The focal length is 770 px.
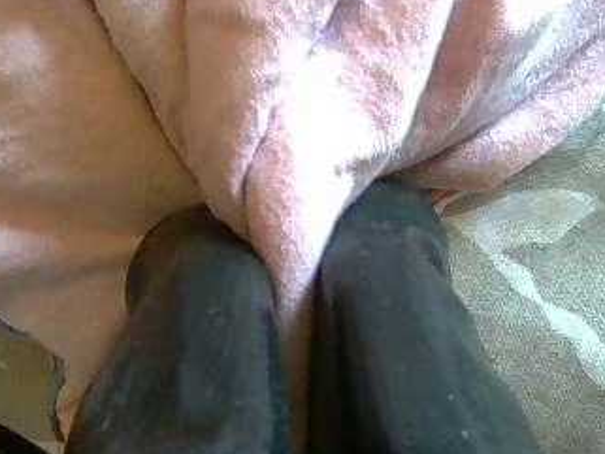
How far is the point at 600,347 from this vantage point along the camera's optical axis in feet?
0.32

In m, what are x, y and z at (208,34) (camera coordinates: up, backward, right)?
(0.018, -0.073, -0.009)

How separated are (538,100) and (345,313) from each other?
0.05 meters

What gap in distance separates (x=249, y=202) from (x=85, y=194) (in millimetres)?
29

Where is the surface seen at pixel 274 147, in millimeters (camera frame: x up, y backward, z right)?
(7, -73, -3)

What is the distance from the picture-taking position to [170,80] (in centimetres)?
7.9

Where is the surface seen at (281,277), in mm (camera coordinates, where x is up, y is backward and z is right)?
(-5, -73, -2)

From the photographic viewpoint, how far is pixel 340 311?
0.07 m

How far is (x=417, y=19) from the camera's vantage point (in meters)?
0.08

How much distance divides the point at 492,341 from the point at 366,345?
0.122 ft

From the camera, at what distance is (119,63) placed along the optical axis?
86mm

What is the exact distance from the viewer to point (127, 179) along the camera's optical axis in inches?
3.51

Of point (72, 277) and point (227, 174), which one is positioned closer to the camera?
point (227, 174)

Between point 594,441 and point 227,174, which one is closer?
point 227,174

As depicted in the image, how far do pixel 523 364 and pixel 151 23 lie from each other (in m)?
0.06

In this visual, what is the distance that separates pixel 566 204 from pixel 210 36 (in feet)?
0.18

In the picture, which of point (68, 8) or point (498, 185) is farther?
point (498, 185)

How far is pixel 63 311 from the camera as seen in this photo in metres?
0.10

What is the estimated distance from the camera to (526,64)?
0.09m

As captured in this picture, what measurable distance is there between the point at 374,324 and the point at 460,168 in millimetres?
41

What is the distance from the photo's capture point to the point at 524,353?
96mm
